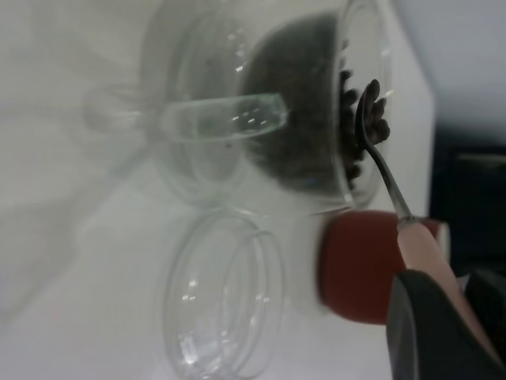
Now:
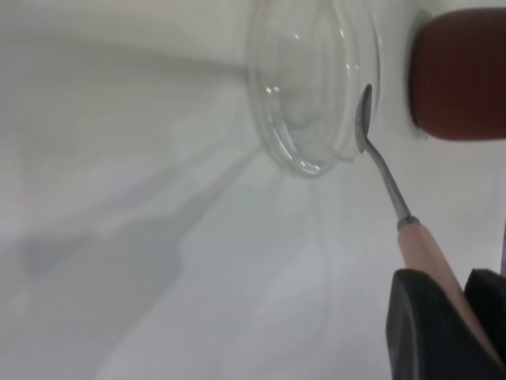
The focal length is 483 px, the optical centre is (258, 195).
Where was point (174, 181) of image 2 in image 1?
out of view
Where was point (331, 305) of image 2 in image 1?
out of view
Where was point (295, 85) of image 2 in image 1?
[212, 301]
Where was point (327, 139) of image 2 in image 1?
[240, 341]
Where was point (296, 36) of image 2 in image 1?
[216, 260]
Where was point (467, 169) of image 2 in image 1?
[375, 328]
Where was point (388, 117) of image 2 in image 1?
[299, 304]
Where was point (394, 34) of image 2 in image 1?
[306, 232]
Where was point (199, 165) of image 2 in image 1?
out of view
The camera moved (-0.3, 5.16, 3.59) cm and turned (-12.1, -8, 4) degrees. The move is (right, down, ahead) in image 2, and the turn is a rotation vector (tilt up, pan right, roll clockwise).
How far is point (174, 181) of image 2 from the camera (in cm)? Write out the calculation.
Same point in image 1: out of view, so can't triangulate
Estimated depth: about 16.4 cm
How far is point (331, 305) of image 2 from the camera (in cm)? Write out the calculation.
Same point in image 1: out of view, so can't triangulate
Estimated depth: about 27.7 cm
